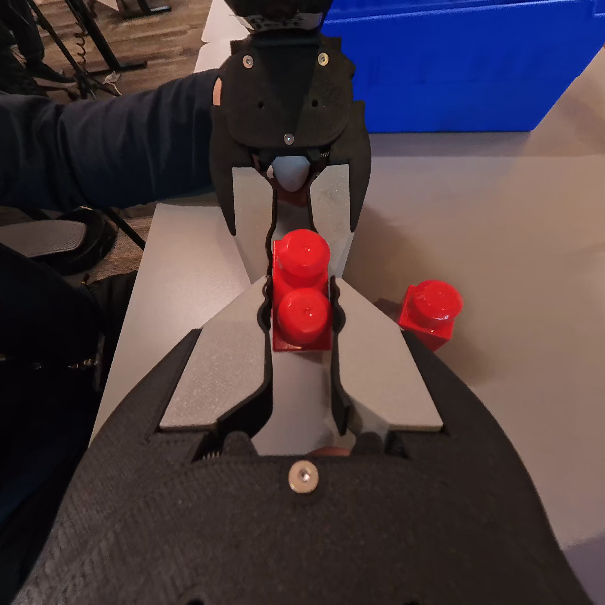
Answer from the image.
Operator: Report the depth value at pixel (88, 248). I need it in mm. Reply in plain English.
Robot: The estimated depth of pixel (88, 248) from the camera is 1206 mm.
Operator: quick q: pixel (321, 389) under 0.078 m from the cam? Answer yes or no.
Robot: No
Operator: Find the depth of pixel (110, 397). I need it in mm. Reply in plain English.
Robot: Along the camera's viewing axis, pixel (110, 397) is 199 mm out.
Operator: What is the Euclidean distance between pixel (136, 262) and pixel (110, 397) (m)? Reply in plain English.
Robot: distance from pixel (136, 262) to pixel (110, 397) is roughly 1.268 m
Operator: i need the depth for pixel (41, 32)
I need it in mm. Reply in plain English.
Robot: Seen from the camera, pixel (41, 32) lies at a depth of 2552 mm.
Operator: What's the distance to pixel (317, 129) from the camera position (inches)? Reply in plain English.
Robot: The estimated depth of pixel (317, 129) from the camera is 5.7 in.
